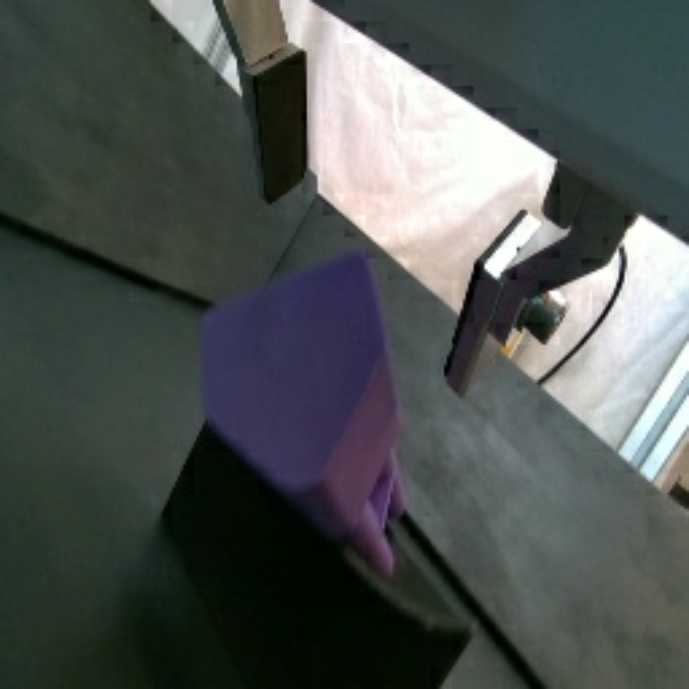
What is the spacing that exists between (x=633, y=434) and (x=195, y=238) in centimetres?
49.4

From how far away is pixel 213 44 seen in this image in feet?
3.026

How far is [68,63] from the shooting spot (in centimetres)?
32.7

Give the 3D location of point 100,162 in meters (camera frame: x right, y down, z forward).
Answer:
(-0.193, -0.113, 0.342)

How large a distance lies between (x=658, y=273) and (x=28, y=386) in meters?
0.609

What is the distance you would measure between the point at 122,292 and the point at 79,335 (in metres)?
0.090

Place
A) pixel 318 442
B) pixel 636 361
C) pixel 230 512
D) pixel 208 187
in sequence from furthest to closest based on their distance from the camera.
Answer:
pixel 636 361 → pixel 208 187 → pixel 230 512 → pixel 318 442

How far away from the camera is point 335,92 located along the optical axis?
76.2 centimetres

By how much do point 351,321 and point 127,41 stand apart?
14.90 inches

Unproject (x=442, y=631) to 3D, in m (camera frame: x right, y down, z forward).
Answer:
(0.033, 0.065, 0.128)

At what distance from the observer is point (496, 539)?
1.168ft

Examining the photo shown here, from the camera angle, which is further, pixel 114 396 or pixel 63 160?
pixel 63 160

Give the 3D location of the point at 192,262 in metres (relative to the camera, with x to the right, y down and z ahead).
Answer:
(-0.143, -0.063, 0.418)

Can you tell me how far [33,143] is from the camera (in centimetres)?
30.0

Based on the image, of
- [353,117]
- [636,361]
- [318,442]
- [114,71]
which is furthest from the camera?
[353,117]

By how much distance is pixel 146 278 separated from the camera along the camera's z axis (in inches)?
14.74

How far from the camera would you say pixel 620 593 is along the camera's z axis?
0.337m

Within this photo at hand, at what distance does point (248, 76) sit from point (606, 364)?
1.719 feet

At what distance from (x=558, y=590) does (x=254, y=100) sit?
0.354m

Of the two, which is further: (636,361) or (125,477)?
(636,361)

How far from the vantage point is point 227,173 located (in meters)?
0.468

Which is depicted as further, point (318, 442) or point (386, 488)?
point (386, 488)

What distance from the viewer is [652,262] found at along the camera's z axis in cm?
49.8
